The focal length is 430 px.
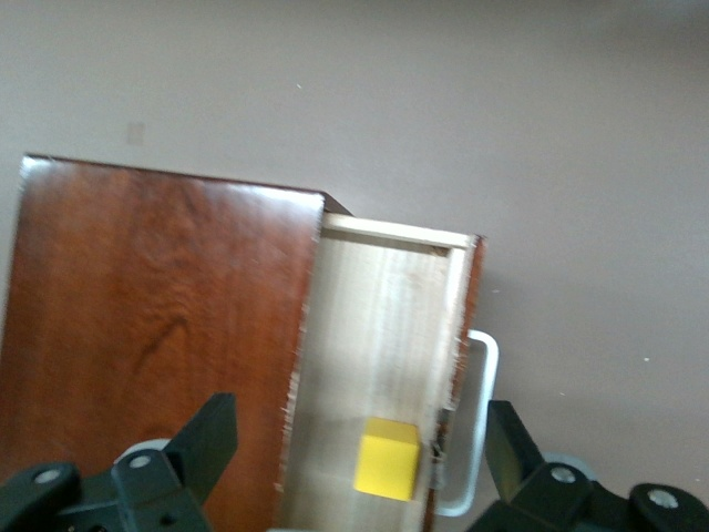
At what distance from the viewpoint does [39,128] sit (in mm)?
584

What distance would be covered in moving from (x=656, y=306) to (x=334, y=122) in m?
0.441

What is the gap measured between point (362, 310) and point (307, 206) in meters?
0.113

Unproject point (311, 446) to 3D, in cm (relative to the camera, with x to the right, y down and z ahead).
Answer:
(-4.2, 16.0, 39.1)

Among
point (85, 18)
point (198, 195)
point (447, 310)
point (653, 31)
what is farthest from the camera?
point (85, 18)

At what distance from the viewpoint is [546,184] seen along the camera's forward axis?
507mm

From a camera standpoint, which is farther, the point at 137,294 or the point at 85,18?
the point at 85,18

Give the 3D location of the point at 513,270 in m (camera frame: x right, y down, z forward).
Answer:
(0.186, 0.000, 0.513)

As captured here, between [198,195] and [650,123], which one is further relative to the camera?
[650,123]

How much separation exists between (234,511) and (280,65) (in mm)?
496

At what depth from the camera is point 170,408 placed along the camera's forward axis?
1.128 ft

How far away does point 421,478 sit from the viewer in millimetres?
352

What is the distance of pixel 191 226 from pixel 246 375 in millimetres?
125

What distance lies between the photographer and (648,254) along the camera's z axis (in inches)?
19.44

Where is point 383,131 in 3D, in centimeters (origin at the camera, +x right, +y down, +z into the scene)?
(3.2, -17.2, 52.9)

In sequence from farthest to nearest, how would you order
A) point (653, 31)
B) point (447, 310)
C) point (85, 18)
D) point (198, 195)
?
point (85, 18), point (653, 31), point (447, 310), point (198, 195)

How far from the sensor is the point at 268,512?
335 millimetres

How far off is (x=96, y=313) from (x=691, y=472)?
2.117 feet

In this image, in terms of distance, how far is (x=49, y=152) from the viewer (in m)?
0.583

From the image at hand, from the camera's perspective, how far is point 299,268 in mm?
331

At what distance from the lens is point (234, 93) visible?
1.808 ft

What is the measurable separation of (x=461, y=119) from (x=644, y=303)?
304 millimetres

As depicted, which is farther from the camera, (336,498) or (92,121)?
(92,121)
